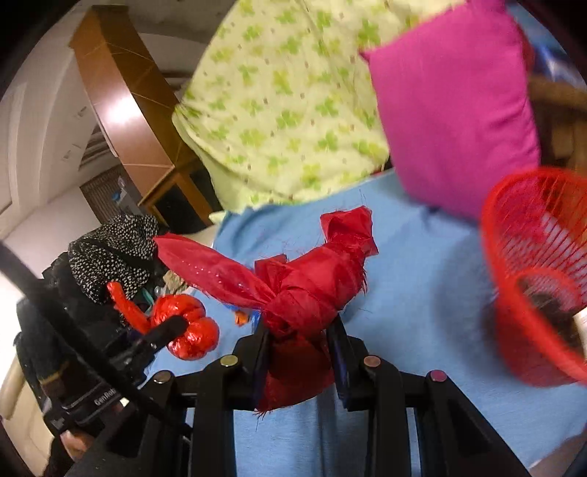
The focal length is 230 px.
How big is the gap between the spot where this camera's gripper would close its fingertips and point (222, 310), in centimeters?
44.3

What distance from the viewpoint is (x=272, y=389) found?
10.2 centimetres

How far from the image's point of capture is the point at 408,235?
0.37m

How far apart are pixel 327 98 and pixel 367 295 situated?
89.6 centimetres

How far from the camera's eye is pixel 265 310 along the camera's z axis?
0.11m

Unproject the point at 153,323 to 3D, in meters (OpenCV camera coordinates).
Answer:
(-0.148, 0.067, 0.191)

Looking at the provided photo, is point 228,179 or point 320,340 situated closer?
point 320,340

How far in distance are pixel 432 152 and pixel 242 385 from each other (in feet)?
1.26

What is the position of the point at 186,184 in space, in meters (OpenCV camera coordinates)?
(-0.586, -0.392, 1.043)

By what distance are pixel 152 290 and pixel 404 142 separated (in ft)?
3.24

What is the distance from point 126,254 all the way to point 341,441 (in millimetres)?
1046

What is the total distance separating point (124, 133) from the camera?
0.87 m

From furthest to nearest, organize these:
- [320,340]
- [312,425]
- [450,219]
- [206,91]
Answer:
[206,91], [450,219], [312,425], [320,340]

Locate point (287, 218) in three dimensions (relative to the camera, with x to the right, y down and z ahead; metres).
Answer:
(-0.036, -0.141, 0.786)

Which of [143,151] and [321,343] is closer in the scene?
[321,343]

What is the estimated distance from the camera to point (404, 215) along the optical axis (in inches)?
16.80

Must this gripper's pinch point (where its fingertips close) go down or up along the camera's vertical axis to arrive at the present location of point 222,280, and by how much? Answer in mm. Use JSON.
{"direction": "up", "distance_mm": 24}

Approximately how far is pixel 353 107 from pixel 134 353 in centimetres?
100.0

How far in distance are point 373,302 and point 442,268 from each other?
0.391 feet

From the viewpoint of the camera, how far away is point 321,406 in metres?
0.23

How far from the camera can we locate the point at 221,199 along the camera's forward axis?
121.8 centimetres

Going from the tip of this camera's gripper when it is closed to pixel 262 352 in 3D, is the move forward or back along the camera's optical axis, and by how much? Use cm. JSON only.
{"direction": "back", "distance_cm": 4.1}

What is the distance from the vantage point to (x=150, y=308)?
0.70 m

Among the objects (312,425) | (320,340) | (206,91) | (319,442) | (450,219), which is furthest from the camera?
(206,91)

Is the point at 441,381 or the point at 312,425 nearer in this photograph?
the point at 441,381

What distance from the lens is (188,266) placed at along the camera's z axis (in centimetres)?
13.1

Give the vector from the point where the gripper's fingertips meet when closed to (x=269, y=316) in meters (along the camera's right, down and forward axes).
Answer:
(-0.015, -0.008, -0.022)
